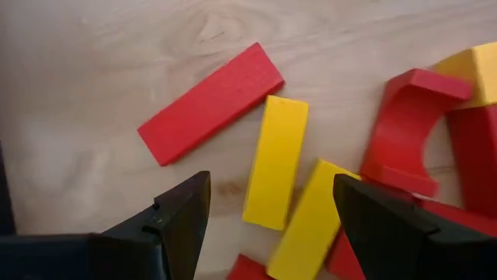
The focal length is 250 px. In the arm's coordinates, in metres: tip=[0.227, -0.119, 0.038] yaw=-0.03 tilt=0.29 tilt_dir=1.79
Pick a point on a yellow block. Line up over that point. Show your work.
Yellow block: at (276, 160)
Spot straight below the gripper: (273, 171)
Offset right in the image: about 0.003 m
Offset up in the image: about 0.006 m
Image right, in the arm's axes = (cos(yaw), sin(yaw)) = (cos(-0.03), sin(-0.03)) = (1.000, -0.030)
Image up, in the arm's axes = (-sin(yaw), cos(yaw)) = (0.030, 1.000)
Move = offset right * image right + offset up * image up = 0.003 * (1.000, -0.030) + 0.006 * (0.030, 1.000) = (0.003, 0.006) m
Goal = tip + move = (0.227, -0.119) + (0.003, 0.006) = (0.230, -0.113) m
Length of the move = sqrt(0.003^2 + 0.006^2) = 0.007 m
Already lined up (within 0.02 m)? 0.007 < 0.02, so yes
